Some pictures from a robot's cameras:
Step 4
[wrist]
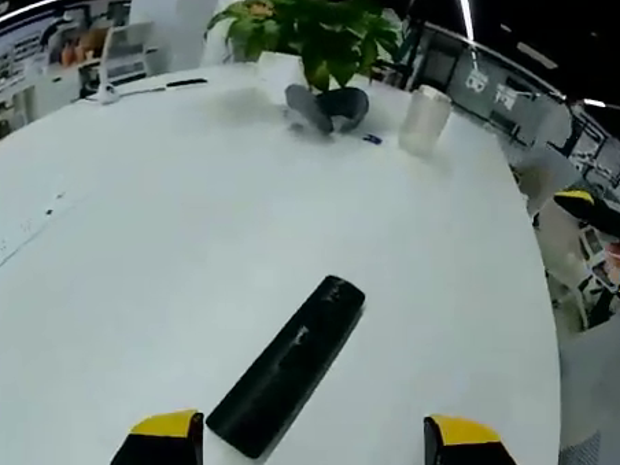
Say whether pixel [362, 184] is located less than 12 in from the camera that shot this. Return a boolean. False
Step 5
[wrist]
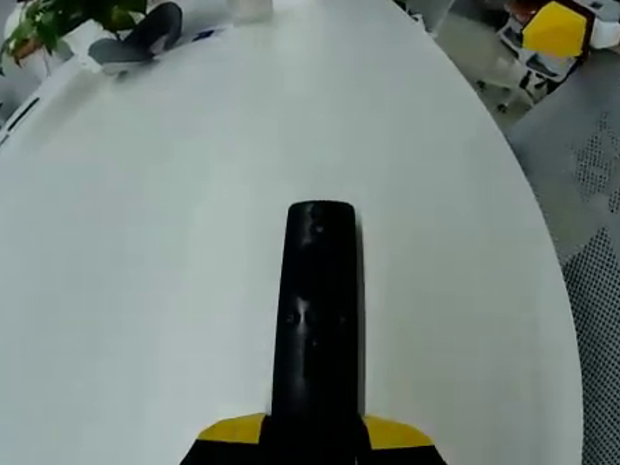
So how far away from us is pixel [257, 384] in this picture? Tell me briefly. 4.8 in from the camera.
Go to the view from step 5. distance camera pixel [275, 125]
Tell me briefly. It's about 8.8 in away.
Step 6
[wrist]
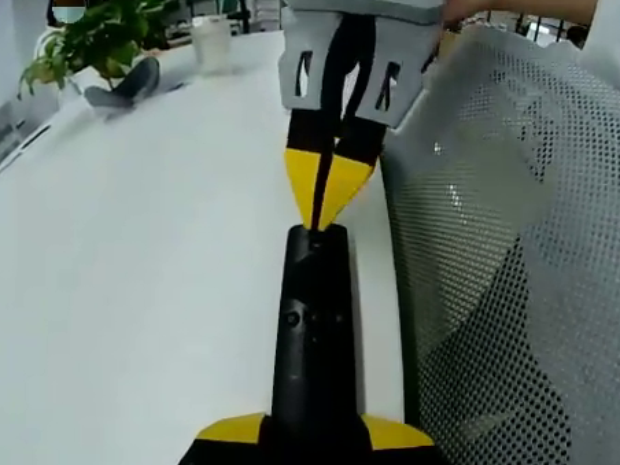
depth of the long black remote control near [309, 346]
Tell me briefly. About 4.5 in from the camera.
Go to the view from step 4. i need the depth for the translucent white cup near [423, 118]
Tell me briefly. I'd estimate 19.6 in.
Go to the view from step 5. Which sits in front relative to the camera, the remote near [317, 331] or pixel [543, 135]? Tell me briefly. Closer: the remote near [317, 331]
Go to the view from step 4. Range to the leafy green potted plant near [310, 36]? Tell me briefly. 17.4 in from the camera.
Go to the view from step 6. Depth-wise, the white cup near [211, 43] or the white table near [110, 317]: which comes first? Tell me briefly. Closer: the white table
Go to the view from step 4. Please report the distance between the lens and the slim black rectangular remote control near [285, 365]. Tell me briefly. Close to 6.6 in.
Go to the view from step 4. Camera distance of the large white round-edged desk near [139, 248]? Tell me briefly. The large white round-edged desk near [139, 248] sits about 9.1 in away.
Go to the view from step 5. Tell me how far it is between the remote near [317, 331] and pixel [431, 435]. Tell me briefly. Just about 3.1 in.
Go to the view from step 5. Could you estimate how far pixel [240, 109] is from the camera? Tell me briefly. Approximately 9.5 in.
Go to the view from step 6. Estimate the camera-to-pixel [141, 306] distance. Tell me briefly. 6.4 in, roughly.
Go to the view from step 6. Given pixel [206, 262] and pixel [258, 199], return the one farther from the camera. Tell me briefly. It would be pixel [258, 199].
